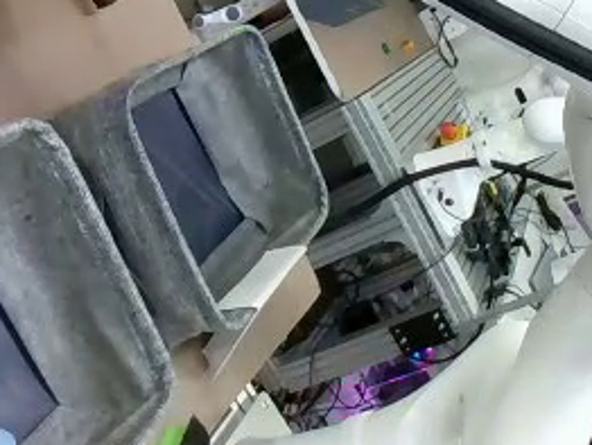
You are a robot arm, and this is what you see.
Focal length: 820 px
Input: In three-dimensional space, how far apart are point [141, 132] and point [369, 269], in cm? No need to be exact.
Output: About 149 cm, straight-line.
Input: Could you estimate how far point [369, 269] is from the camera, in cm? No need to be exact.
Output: I'd say 223 cm.
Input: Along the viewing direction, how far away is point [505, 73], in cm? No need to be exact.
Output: It's roughly 262 cm from the lens.
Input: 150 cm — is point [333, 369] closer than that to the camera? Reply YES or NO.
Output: NO
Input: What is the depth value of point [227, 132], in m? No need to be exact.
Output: Roughly 0.88 m.
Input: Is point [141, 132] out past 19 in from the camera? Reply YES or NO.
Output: YES
